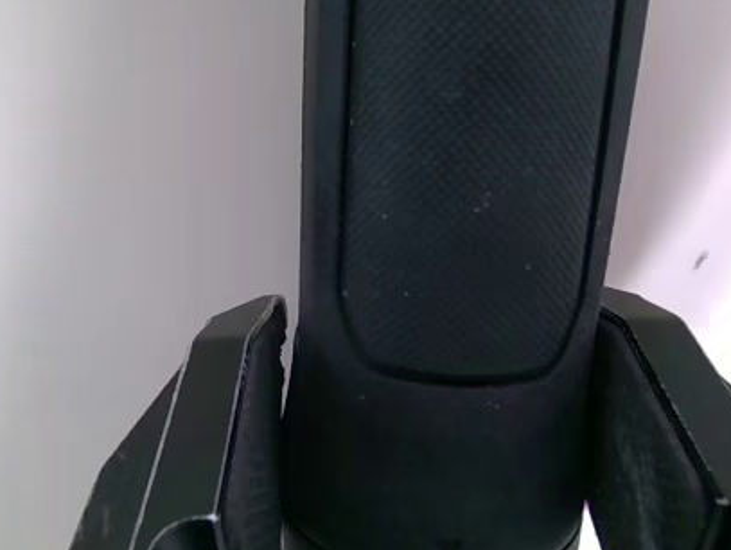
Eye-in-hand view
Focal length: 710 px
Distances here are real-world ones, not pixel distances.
pixel (570, 198) / pixel (306, 162) distance = 1.1 inches
camera range to pixel (369, 410) = 2.9 inches
lens-to-pixel (360, 200) distance = 2.7 inches
